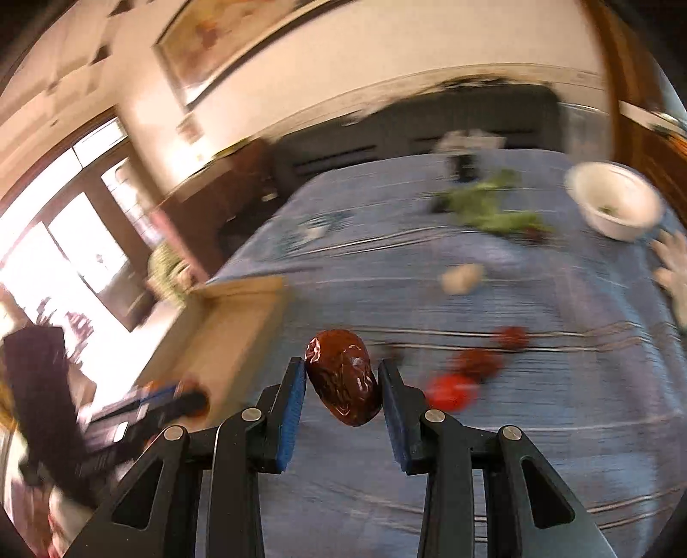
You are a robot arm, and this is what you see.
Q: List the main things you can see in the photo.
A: Gripper, dried fruit, table, bowl, leafy greens, sofa, framed picture
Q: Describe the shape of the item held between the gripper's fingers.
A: Oval, with a wrinkled surface
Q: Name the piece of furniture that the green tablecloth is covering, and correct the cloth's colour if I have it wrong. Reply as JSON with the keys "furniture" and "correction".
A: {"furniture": "table", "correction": "The cloth is blue, not green."}
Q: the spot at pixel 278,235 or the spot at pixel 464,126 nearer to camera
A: The spot at pixel 278,235.
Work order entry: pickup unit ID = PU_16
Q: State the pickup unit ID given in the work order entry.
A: The pickup unit ID is PU_16.
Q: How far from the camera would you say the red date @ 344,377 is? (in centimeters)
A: 10.4 cm.
